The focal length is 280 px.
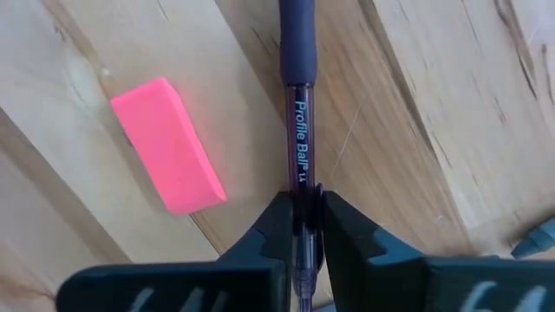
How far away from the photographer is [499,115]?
91 mm

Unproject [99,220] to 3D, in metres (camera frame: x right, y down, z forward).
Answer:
(-0.067, 0.023, 0.101)

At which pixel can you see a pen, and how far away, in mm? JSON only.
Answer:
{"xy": [297, 130], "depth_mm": 82}

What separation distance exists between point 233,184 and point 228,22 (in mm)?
51

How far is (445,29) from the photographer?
0.083 metres

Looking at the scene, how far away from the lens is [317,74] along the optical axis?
86 millimetres

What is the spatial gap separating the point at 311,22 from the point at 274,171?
4.7 cm

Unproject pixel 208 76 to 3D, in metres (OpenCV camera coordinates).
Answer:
(-0.023, -0.025, 0.086)

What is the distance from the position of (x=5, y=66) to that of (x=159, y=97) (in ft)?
0.152

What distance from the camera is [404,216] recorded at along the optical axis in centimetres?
10.3

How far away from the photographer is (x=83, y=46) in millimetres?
82

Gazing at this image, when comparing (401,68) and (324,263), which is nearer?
(401,68)

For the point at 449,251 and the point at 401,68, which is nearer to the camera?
the point at 401,68

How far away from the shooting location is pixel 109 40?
8.2cm

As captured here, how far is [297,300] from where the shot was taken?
4.38 inches

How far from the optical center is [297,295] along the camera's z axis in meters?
0.101

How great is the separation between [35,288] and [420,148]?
15.5cm
